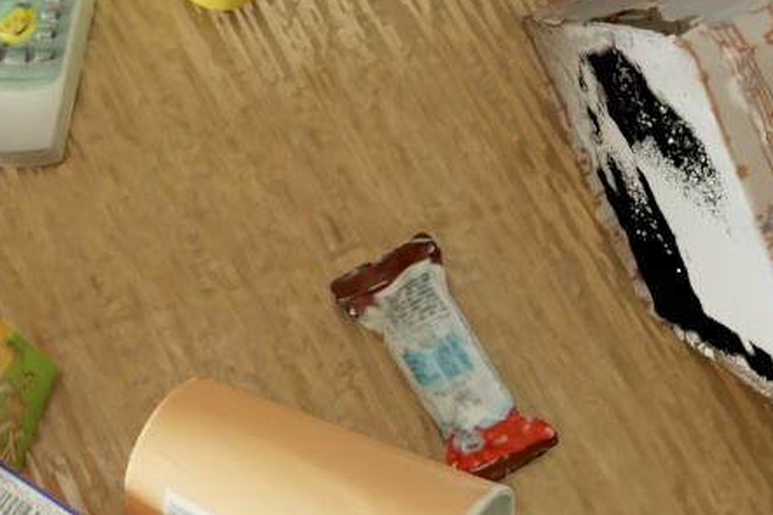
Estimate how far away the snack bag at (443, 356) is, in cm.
59.7
